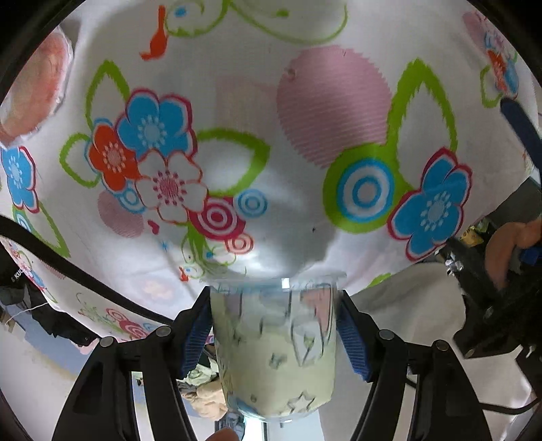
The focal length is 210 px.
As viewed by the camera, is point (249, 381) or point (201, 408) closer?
point (249, 381)

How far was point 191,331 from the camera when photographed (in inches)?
2.92

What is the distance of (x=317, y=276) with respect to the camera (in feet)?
0.48

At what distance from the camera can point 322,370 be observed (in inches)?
3.25

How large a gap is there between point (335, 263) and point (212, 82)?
13.1 centimetres

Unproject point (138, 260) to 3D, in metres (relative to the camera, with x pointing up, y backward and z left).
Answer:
(-0.017, -0.129, 0.098)

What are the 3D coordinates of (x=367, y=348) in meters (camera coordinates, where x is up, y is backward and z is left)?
(-0.042, -0.065, -0.036)

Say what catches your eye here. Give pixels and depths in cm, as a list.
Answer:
- floral tablecloth [237,85]: 6.9 cm

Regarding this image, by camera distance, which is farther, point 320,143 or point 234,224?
point 234,224

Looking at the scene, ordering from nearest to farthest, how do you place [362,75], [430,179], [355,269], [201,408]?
[362,75] < [430,179] < [355,269] < [201,408]

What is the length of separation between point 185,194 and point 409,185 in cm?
12.8

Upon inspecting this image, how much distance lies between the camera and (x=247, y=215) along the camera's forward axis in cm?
11.2

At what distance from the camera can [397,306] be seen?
11.90 inches

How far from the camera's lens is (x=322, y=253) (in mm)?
134

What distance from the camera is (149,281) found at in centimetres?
14.3

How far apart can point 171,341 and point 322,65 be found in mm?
128

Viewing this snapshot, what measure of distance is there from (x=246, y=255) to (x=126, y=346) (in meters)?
0.09

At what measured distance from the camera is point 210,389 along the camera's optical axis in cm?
83.8
